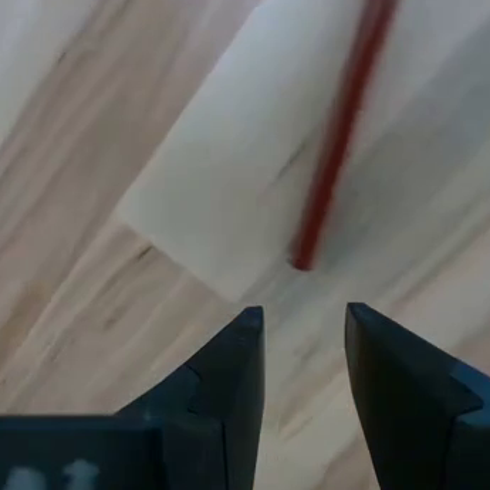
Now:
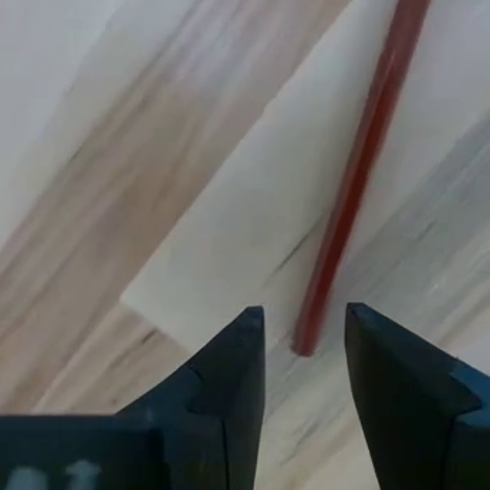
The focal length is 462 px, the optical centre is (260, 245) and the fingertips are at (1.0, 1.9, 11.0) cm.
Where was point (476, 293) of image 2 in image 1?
[489, 201]
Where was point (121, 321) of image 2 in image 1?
[115, 238]
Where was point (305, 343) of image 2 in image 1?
[305, 258]
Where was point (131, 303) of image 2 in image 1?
[124, 218]
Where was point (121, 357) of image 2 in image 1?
[117, 274]
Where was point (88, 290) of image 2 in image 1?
[80, 205]
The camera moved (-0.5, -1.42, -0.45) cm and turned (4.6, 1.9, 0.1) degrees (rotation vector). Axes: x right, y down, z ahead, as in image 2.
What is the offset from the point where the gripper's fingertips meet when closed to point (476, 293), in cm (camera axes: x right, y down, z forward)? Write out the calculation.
In image 1: (489, 201)
Lens distortion: small
Corrected for the turn = (489, 201) rotated by (-4.6, -1.9, -0.1) degrees = (469, 238)
Disparity in y = 238 - 293 = -55 px
Pixels from centre = 238 - 245 = -7 px
Depth = (focal length · move down - pixels from centre · move ahead) / disparity = (462 · (-1.42) - (-7) · (-0.45)) / (-55) = (-656.04 - 3.15) / (-55) = -659.19 / (-55) = 12.0 cm
Right of the camera = (x - centre x) · depth / focal length = (476 - 260) · 12.0 / 462 = 5.6 cm
Down from the camera = (y - centre y) · depth / focal length = (293 - 245) · 12.0 / 462 = 1.2 cm
From the fingertips = (right, down, depth) - fingertips = (5.6, 1.2, 12.0) - (1.0, 1.9, 11.0) = (4.6, -0.7, 1.0) cm
Between the fingers? maybe
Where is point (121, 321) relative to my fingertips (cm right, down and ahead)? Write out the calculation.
In image 1: (115, 238)
Lens distortion: small
Corrected for the turn = (115, 238) rotated by (-4.6, -1.9, -0.1) degrees = (98, 276)
Disparity in y = 276 - 321 = -45 px
Pixels from centre = 276 - 245 = 31 px
Depth = (focal length · move down - pixels from centre · move ahead) / disparity = (462 · (-1.42) - 31 · (-0.45)) / (-45) = (-656.04 - (-13.95)) / (-45) = -642.09 / (-45) = 14.3 cm
Right of the camera = (x - centre x) · depth / focal length = (121 - 260) · 14.3 / 462 = -4.3 cm
Down from the camera = (y - centre y) · depth / focal length = (321 - 245) · 14.3 / 462 = 2.4 cm
From the fingertips = (right, down, depth) - fingertips = (-4.3, 2.4, 14.3) - (1.0, 1.9, 11.0) = (-5.3, 0.5, 3.3) cm
Between the fingers? no
